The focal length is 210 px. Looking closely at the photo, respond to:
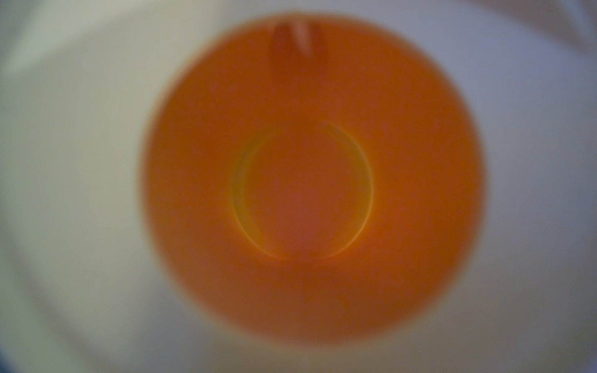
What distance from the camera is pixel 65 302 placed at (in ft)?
0.163

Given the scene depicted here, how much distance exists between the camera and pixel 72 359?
4.5 centimetres
